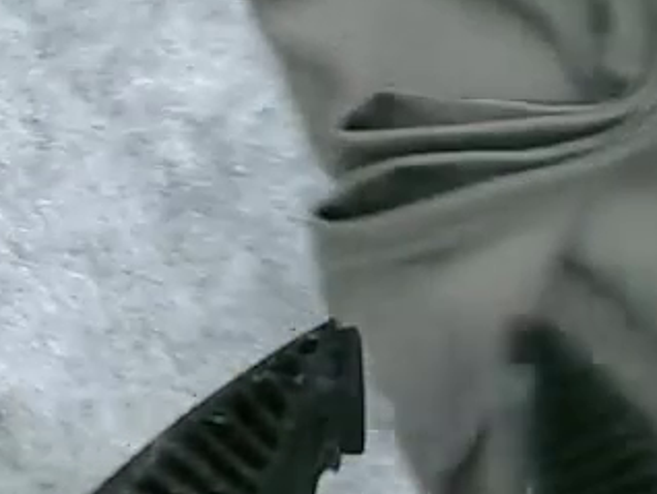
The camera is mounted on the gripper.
(1) What is the distance between the camera and pixel (x=60, y=141)?
A) 5.3 cm B) 10.3 cm C) 19.7 cm D) 2.8 cm
Solution: C) 19.7 cm
(2) In this picture, how far from the camera is pixel (x=323, y=182)?
A) 90.5 cm B) 8.6 cm C) 18.9 cm D) 41.4 cm
Solution: C) 18.9 cm
(3) the camera and pixel (x=282, y=135) less than 39 cm apart?
A) Yes B) No
Solution: A) Yes
(4) Looking at this photo, is pixel (x=11, y=474) or pixel (x=234, y=129) farther from where the picture was taken?
A) pixel (x=11, y=474) B) pixel (x=234, y=129)
Solution: A) pixel (x=11, y=474)
(5) Depth reading at pixel (x=58, y=244)?
A) 21.1 cm B) 5.4 cm C) 10.7 cm
Solution: A) 21.1 cm
(6) In this picture, how far from the camera is pixel (x=100, y=197)?
A) 10.2 cm B) 20.2 cm
Solution: B) 20.2 cm
